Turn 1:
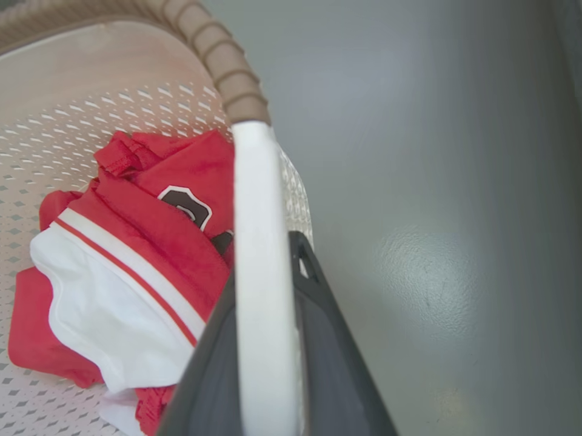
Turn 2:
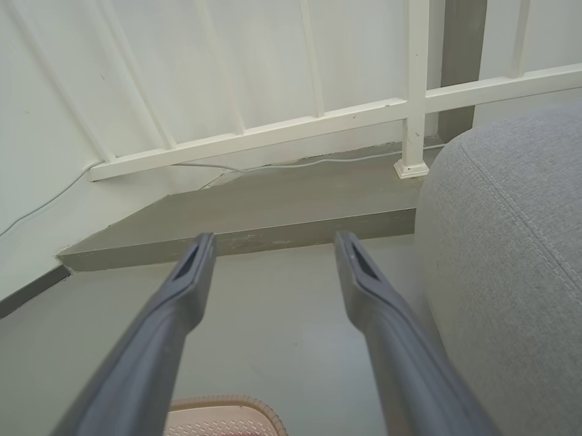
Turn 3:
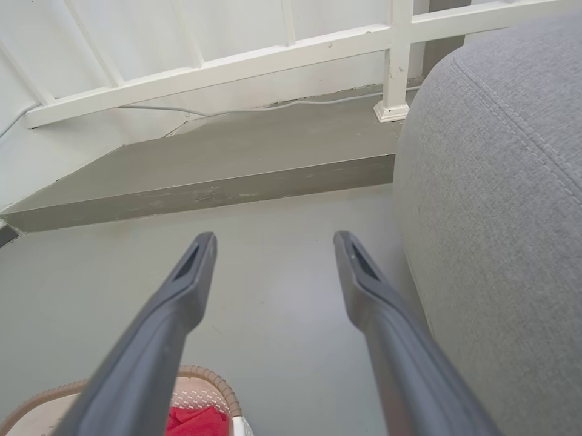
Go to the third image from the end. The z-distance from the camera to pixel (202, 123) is 181 mm.
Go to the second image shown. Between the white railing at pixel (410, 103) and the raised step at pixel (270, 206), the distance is 388 mm.
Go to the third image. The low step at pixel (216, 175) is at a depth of 625 mm.
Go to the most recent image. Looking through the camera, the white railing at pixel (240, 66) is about 572 mm away.
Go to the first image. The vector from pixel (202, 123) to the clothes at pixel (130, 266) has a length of 95 mm.
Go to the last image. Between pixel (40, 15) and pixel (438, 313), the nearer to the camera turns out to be pixel (438, 313).
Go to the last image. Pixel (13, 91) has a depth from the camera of 598 mm.
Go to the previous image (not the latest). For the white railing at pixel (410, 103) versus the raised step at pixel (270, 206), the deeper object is the raised step.
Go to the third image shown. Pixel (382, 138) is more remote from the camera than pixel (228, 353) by 178 mm.
